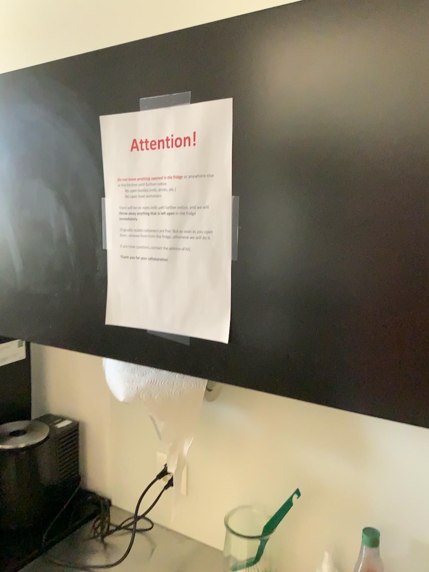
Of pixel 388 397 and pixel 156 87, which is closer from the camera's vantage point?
pixel 388 397

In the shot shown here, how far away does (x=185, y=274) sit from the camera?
0.62m

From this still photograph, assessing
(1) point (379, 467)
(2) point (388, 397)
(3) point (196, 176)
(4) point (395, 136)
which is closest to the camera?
(4) point (395, 136)

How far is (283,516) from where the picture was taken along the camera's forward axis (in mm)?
980

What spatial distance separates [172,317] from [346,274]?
248mm

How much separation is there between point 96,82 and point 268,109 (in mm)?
277

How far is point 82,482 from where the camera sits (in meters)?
1.29

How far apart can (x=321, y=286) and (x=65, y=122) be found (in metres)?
0.46

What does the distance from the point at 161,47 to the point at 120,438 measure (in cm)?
96

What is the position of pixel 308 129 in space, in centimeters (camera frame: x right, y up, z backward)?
(10, 16, -51)

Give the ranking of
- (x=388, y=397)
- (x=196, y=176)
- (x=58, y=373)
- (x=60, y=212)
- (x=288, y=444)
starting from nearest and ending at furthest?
(x=388, y=397) < (x=196, y=176) < (x=60, y=212) < (x=288, y=444) < (x=58, y=373)

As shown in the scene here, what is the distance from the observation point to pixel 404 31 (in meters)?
0.46

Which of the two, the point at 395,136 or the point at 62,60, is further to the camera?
the point at 62,60

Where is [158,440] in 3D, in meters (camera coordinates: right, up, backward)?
(-0.11, -0.31, -0.92)

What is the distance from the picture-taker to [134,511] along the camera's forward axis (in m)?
1.18

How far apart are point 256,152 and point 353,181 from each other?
0.39 ft

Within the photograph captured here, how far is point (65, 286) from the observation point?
755 millimetres

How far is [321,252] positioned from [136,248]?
0.27 meters

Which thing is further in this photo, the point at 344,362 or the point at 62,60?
the point at 62,60

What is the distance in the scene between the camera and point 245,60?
1.79 feet

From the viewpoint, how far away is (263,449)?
1.01 m

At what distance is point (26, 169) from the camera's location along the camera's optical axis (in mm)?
776

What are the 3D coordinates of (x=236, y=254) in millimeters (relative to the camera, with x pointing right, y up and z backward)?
(28, 30, -582)
